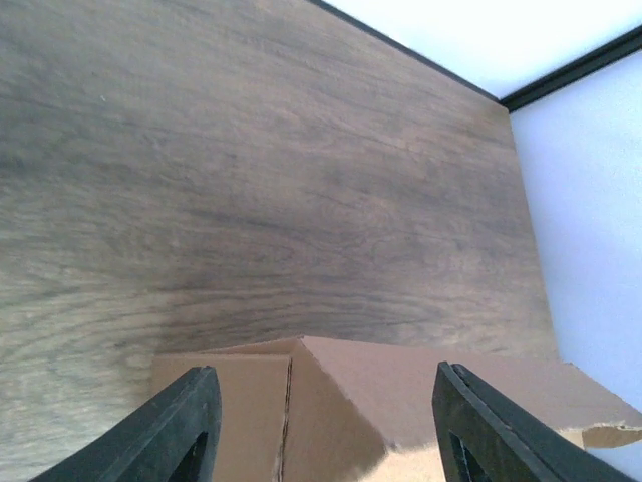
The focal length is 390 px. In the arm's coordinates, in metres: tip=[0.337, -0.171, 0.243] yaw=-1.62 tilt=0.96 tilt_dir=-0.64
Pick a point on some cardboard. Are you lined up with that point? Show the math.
Cardboard: at (319, 409)
Going straight down, the gripper lands at: (121, 379)
Offset right in the image: about 0.024 m
Offset up in the image: about -0.008 m
Image right, in the arm's axes = (cos(yaw), sin(yaw)) = (cos(-1.62), sin(-1.62)) = (-0.049, -0.999)
Image up, in the arm's axes = (-sin(yaw), cos(yaw)) = (0.999, -0.049)
Move = offset right * image right + offset up * image up = 0.024 * (-0.049, -0.999) + (-0.008) * (0.999, -0.049) = (-0.009, -0.024) m
Target = tip + move = (0.337, -0.171) + (-0.009, -0.024) = (0.328, -0.195) m
Length of the move = sqrt((-0.009)^2 + (-0.024)^2) = 0.026 m
Lined up (within 0.02 m)? 0.026 >= 0.02, so no
